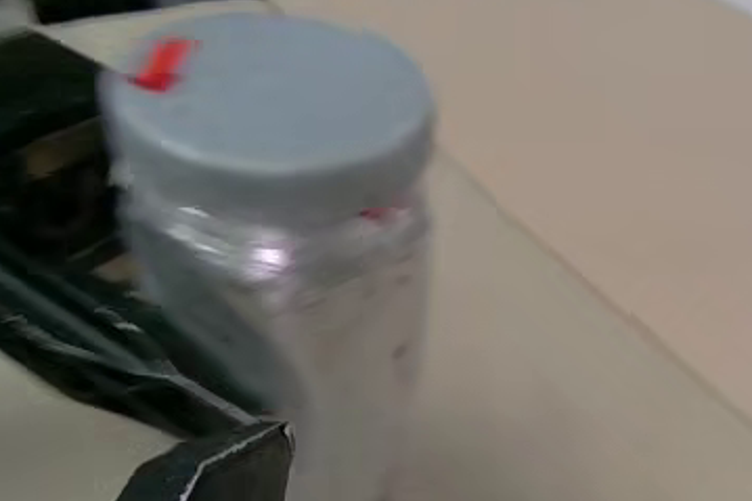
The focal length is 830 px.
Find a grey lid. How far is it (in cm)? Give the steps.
Position in the image: (294, 122)
Opposite edges: (101, 100), (431, 134)
Span in the image = sqrt((431 - 101)^2 + (134 - 100)^2) = 332 px
True span: about 5.4 cm
Distance from the camera = focal length * true span / span in the image = 830 * 5.4 / 332 = 13.5 cm
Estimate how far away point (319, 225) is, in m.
0.137
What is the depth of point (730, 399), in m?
0.355
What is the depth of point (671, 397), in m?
0.354
